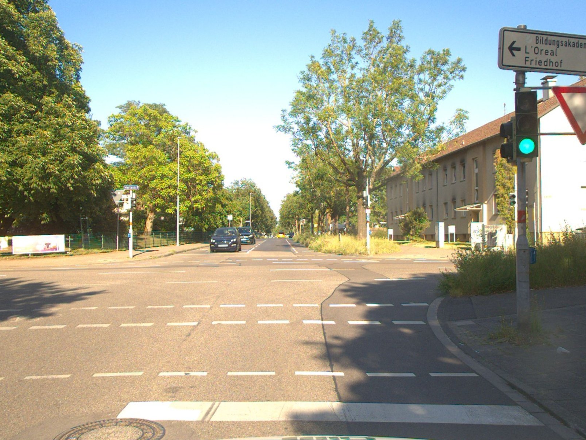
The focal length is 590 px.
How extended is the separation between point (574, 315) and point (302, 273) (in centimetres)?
1073

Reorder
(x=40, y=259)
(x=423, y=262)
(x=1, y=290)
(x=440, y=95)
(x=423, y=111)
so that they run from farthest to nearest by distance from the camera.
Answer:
(x=440, y=95), (x=423, y=111), (x=40, y=259), (x=423, y=262), (x=1, y=290)

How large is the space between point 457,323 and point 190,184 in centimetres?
4479

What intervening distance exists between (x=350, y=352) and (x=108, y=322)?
445cm

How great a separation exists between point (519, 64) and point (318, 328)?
438 cm

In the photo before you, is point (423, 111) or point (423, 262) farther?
point (423, 111)

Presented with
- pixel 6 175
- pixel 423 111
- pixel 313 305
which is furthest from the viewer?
pixel 423 111

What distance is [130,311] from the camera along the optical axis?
10.7m

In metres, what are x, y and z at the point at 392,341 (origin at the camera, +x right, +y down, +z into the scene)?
(1.32, 1.53, 7.84)

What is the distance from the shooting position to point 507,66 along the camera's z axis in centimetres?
762

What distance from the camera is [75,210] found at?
33.4 metres

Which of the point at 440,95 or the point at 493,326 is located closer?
the point at 493,326

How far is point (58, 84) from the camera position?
3207cm

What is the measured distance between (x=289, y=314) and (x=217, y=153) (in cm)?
4225

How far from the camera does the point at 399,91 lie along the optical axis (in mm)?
32676

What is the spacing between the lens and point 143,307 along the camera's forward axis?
37.1 feet

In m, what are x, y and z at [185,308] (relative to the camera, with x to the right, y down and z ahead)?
(-1.98, 1.55, 10.90)

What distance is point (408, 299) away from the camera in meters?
12.0

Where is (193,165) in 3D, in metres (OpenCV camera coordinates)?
(-8.68, -4.57, 51.88)

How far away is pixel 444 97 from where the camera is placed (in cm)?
3514

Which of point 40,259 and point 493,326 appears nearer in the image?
point 493,326

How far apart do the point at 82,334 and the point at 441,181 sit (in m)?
46.3

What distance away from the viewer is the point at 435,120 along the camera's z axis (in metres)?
39.5
